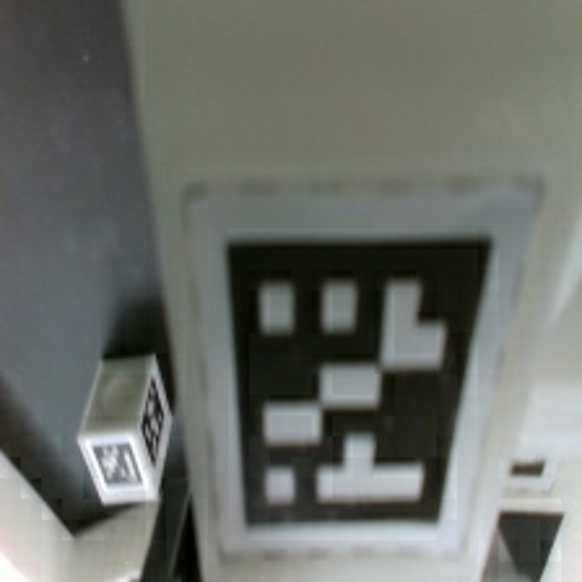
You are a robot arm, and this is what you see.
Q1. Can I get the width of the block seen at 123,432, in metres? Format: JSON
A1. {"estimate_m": 0.045}

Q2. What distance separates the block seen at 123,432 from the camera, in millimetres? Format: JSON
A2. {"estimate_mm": 198}

